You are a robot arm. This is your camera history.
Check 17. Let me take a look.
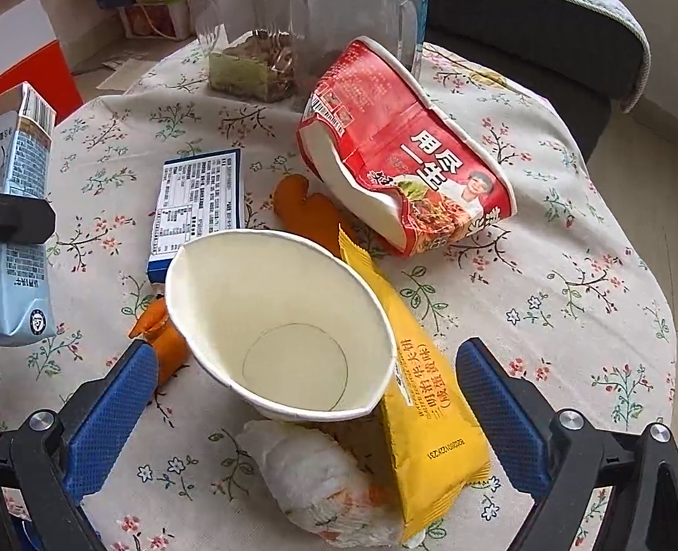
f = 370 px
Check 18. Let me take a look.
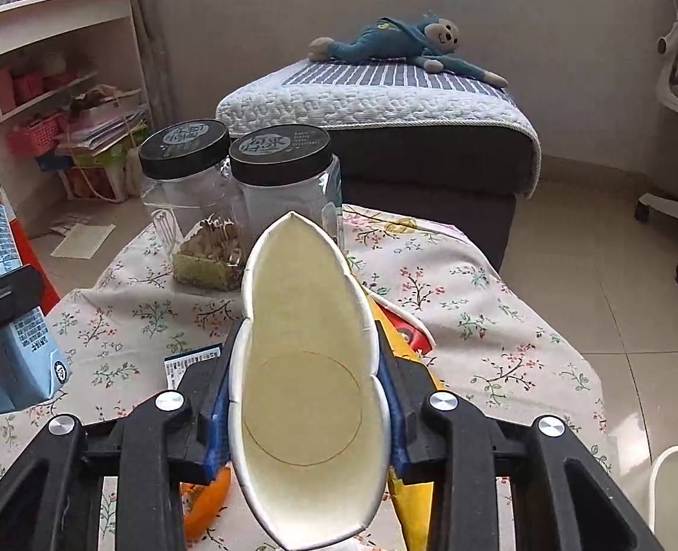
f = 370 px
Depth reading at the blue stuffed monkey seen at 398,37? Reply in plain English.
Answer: 27.9 inches, roughly.
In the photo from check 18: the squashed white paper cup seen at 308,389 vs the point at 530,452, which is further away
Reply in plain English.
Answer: The squashed white paper cup seen at 308,389.
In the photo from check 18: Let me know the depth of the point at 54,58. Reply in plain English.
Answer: Maybe 31.0 inches.
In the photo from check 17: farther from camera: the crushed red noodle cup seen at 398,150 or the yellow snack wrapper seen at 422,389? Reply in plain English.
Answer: That's the crushed red noodle cup.
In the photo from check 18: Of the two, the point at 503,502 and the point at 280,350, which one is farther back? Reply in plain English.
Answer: the point at 503,502
